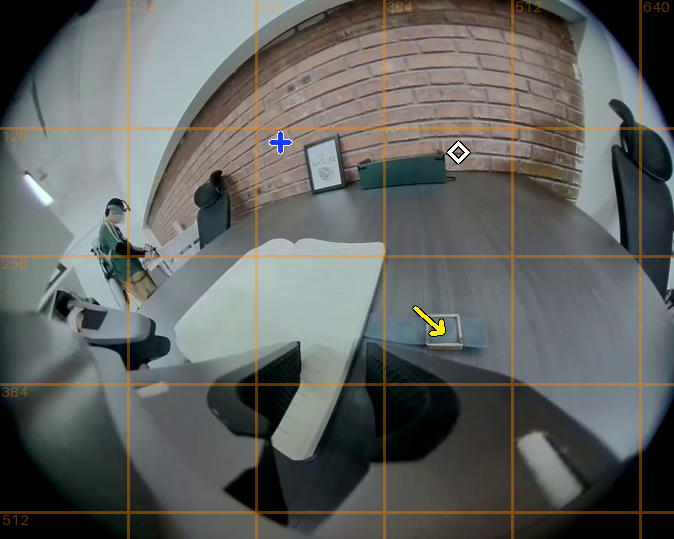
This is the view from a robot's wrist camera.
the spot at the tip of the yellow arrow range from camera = 9.9cm
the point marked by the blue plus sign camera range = 56.2cm
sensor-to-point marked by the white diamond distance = 37.5cm
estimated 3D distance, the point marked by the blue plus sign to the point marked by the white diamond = 68.9cm
